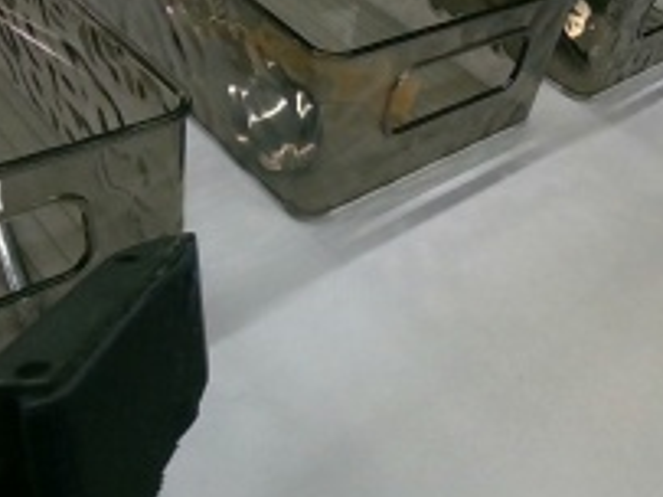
Input: Length of the straight line joining pixel (377, 273) and pixel (609, 223)? I need it in millimetres.
Output: 114 millimetres.
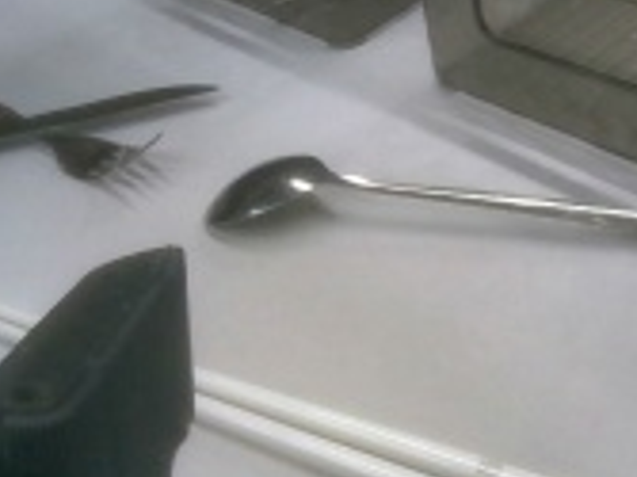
Input: Length of the straight line joining pixel (62, 288) and pixel (402, 391)? I need it in millimetres.
Output: 133 millimetres.
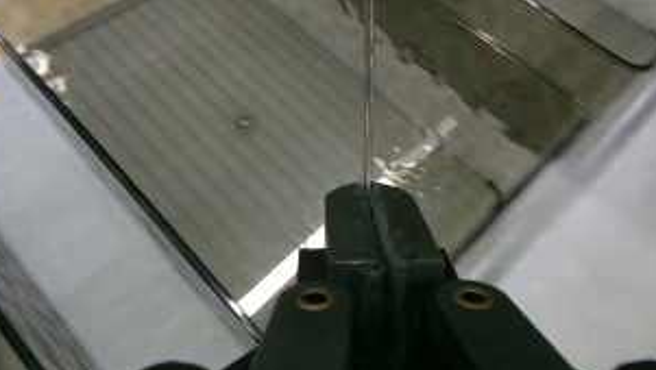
Input: Length of the straight line joining pixel (476, 70) and pixel (266, 268)? I need it in millimetres.
Output: 134 millimetres.
